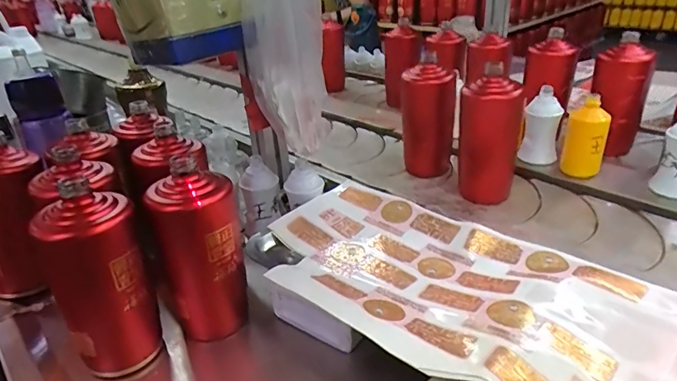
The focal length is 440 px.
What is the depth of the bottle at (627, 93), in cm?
73.1
